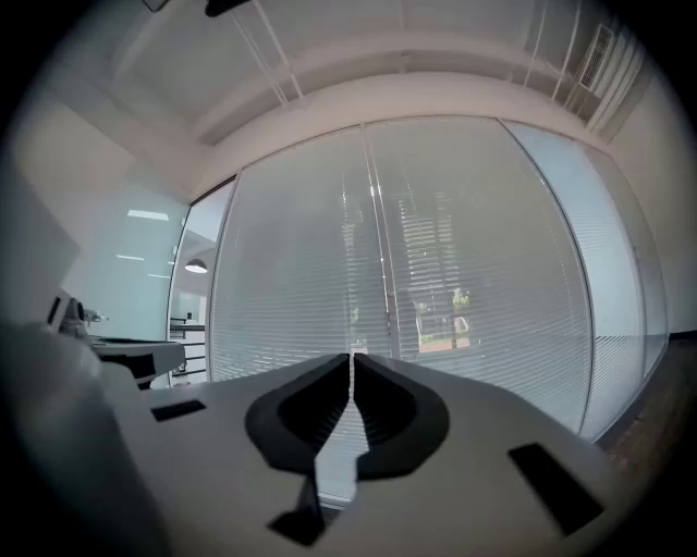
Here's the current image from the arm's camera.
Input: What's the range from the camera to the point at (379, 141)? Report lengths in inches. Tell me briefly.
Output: The distance between the lens and the point at (379, 141) is 40.1in.
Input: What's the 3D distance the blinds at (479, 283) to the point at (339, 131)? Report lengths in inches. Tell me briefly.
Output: The estimated distance from the point at (339, 131) to the blinds at (479, 283) is 61.8in.
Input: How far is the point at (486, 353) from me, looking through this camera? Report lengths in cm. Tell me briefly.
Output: The point at (486, 353) has a depth from the camera of 57.4cm.
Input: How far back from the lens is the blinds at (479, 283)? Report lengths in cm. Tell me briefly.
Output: The blinds at (479, 283) appears at a camera distance of 65.5cm.
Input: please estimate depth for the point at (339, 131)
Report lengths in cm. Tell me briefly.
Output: The point at (339, 131) is at a depth of 117.0cm.
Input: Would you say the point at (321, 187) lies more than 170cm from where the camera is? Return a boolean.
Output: False
